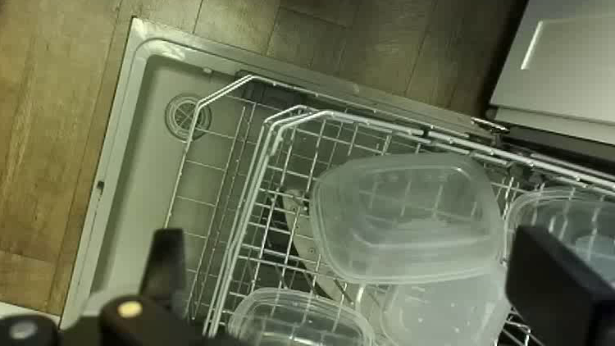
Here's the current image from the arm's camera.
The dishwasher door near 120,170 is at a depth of 1.073m.
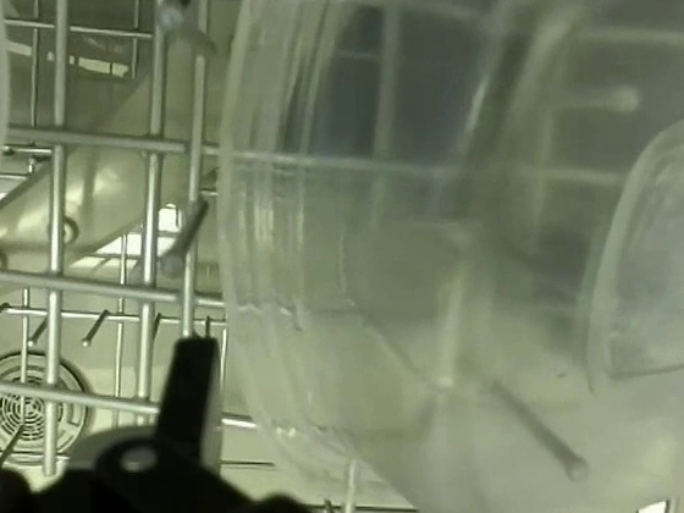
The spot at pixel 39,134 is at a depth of 0.242m.
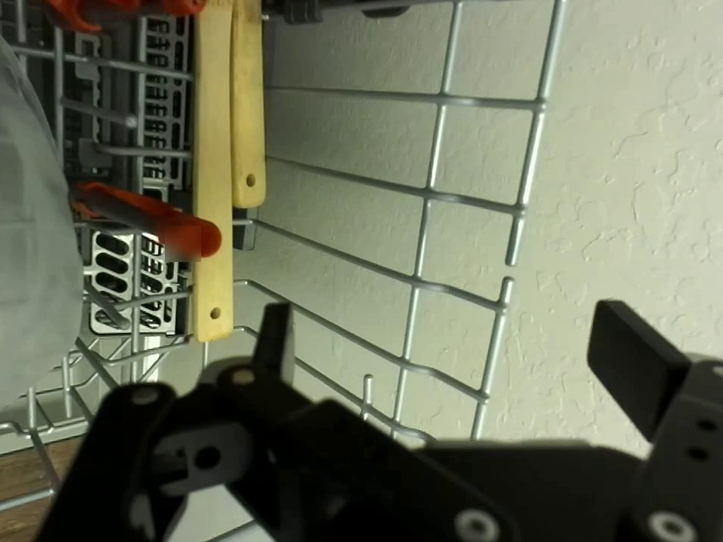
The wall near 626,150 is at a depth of 0.318m.
